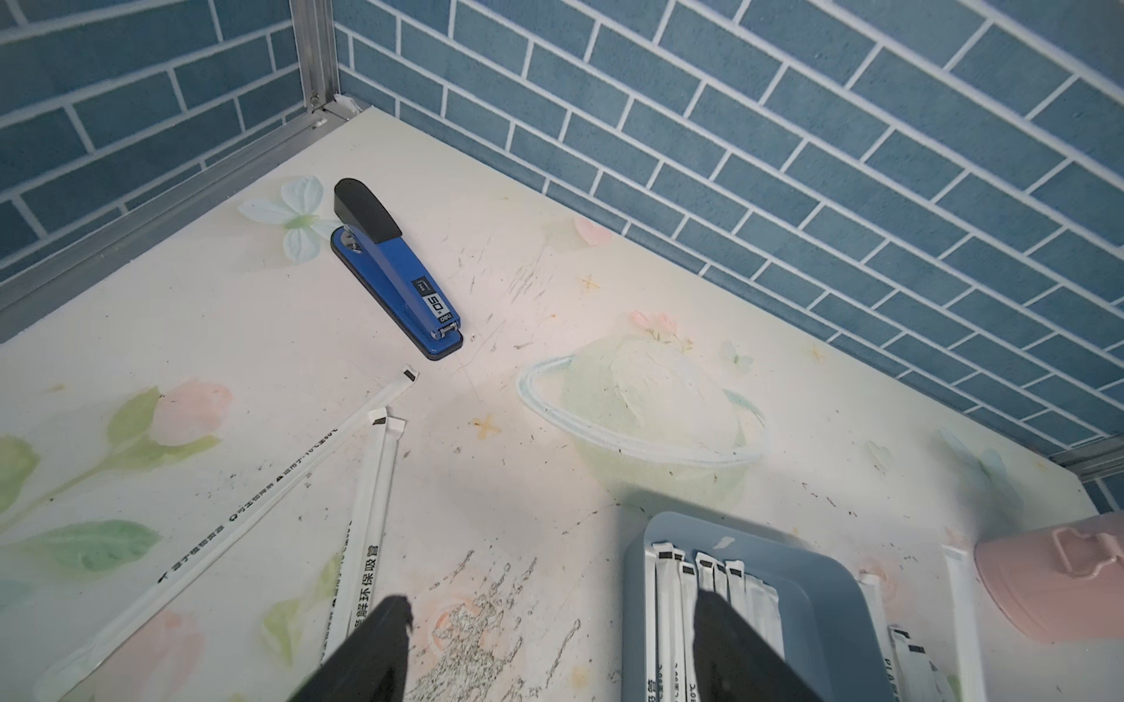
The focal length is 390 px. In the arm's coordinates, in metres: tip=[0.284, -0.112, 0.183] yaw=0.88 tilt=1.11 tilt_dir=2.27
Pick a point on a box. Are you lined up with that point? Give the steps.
Box: at (821, 609)
Where the gripper would land if lowered vertically: (444, 641)
Offset right in the image ≈ 0.290 m
Offset up in the image ≈ 0.023 m
Image right, in the arm's axes = (cos(yaw), sin(yaw)) = (cos(0.88), sin(0.88)) = (0.637, 0.771)
Image up, in the arm's axes = (-sin(yaw), cos(yaw)) = (-0.771, 0.637)
Move = offset right · image right + offset up · image up = 0.290 · (0.637, 0.771) + 0.023 · (-0.771, 0.637) = (0.167, 0.238) m
Goal = tip + move = (0.284, -0.112) + (0.167, 0.238) = (0.451, 0.126) m
Length of the move = √(0.167² + 0.238²) = 0.291 m
Lined up (within 0.02 m)? 0.291 ≥ 0.02, so no
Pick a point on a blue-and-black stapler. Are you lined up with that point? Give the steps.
Blue-and-black stapler: at (394, 274)
Where the gripper would land if lowered vertically: (444, 641)
Offset right in the image ≈ -0.078 m
Offset up in the image ≈ 0.228 m
Image right, in the arm's axes = (cos(yaw), sin(yaw)) = (cos(0.88), sin(0.88)) = (0.637, 0.771)
Image up, in the arm's axes = (-sin(yaw), cos(yaw)) = (-0.771, 0.637)
Move = offset right · image right + offset up · image up = -0.078 · (0.637, 0.771) + 0.228 · (-0.771, 0.637) = (-0.225, 0.085) m
Goal = tip + move = (0.284, -0.112) + (-0.225, 0.085) = (0.059, -0.027) m
Length of the move = √((-0.225)² + 0.085²) = 0.241 m
Lined up (within 0.02 m)? 0.241 ≥ 0.02, so no
